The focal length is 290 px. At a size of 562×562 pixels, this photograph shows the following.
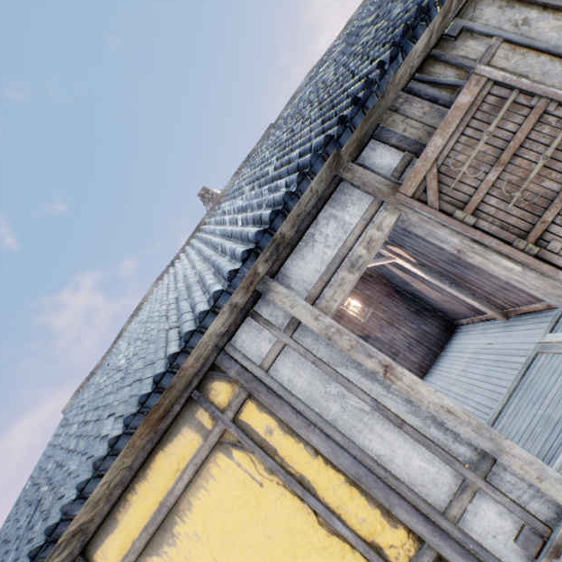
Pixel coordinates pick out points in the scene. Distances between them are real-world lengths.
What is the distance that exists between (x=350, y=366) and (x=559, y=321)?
312cm

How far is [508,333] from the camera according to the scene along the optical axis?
4541 millimetres

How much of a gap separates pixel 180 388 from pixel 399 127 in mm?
3210

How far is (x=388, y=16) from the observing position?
305cm

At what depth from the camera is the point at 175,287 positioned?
4.31 meters

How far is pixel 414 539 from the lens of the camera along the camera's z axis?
213 cm

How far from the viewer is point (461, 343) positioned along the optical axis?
6100 millimetres

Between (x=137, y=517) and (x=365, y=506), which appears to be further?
(x=137, y=517)

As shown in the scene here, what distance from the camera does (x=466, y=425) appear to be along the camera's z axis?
7.07 ft

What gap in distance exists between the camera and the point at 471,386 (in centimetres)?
457

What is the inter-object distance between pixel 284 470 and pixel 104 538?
71.4 inches

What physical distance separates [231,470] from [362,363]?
58.2 inches

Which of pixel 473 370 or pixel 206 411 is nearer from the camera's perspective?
pixel 206 411

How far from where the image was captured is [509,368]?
3920 millimetres

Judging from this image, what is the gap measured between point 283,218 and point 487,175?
1.70m

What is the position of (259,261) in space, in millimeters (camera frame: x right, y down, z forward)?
(-179, -163, 2369)

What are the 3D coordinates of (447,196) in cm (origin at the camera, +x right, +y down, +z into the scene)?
(141, -72, 244)

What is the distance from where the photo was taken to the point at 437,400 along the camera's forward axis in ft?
7.31

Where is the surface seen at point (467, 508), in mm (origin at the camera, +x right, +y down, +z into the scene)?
(1365, 1671, 2100)

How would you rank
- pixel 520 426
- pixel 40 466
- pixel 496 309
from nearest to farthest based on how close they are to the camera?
pixel 520 426 < pixel 40 466 < pixel 496 309

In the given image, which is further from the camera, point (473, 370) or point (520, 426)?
point (473, 370)

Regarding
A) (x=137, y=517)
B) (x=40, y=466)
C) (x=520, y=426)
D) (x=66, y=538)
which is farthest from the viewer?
(x=40, y=466)

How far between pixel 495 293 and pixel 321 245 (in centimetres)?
346
